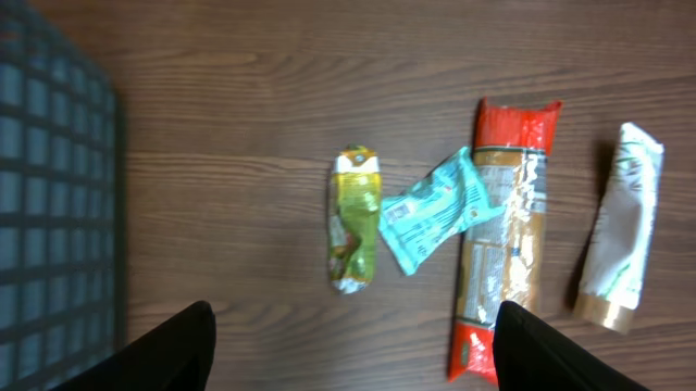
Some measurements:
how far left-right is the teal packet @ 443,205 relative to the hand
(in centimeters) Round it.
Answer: Right by 10 cm.
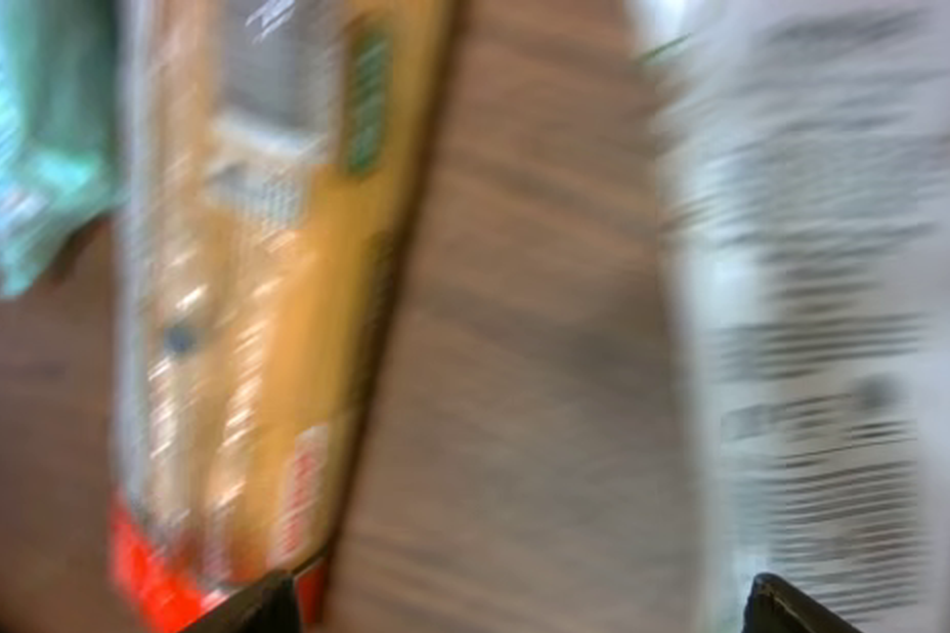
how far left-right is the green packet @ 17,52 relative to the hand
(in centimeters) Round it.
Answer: Left by 11 cm.
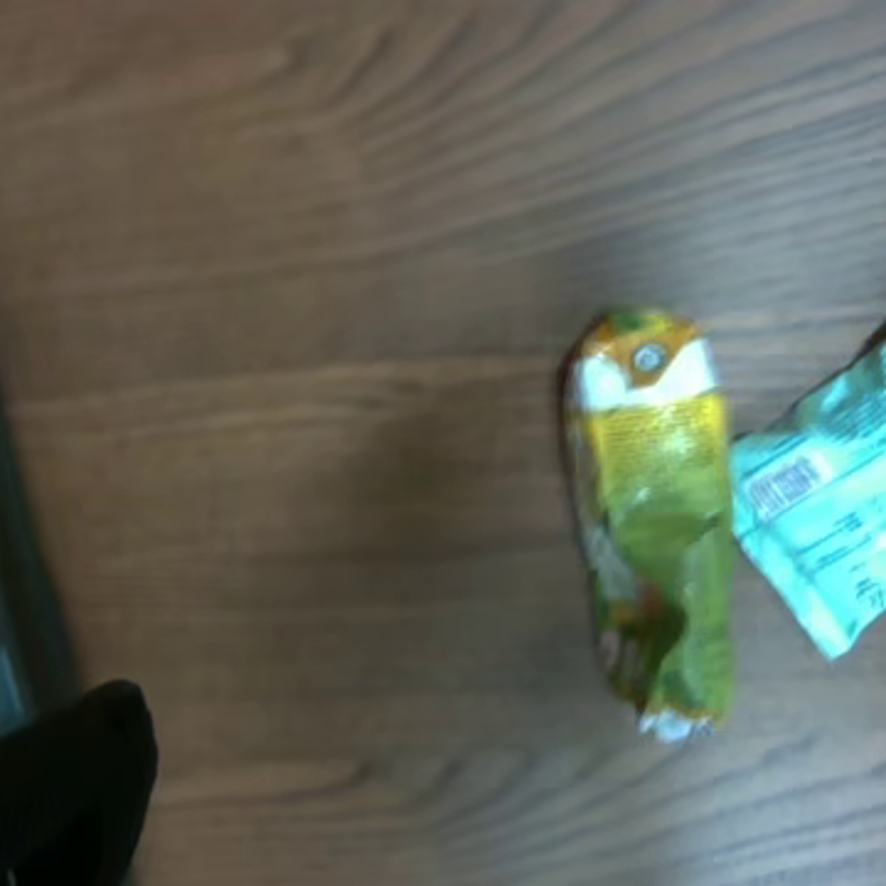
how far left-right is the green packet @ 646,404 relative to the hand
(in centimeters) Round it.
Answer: Right by 3 cm.
